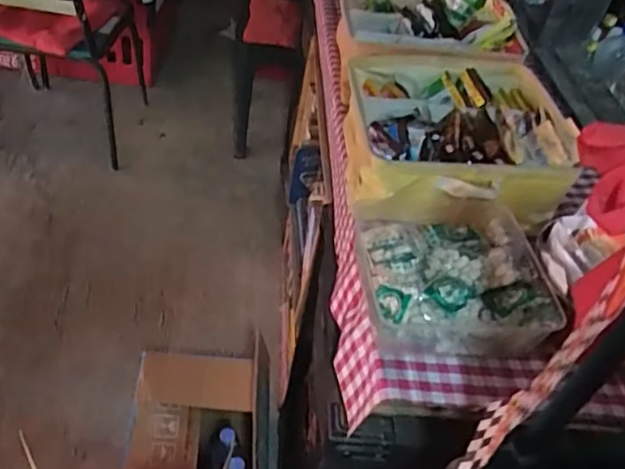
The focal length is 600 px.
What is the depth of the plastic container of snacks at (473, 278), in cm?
70.0
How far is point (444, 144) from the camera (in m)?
0.798
